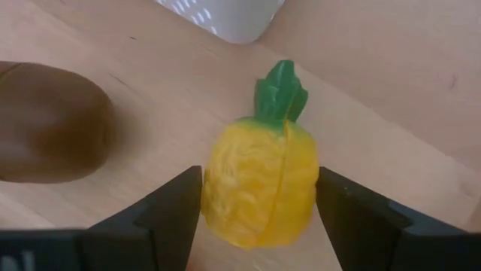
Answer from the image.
Q1. What's the sideways correction so the jaws line up with the pineapple seen at <259, 189>?
A1. Left: 0.3 centimeters

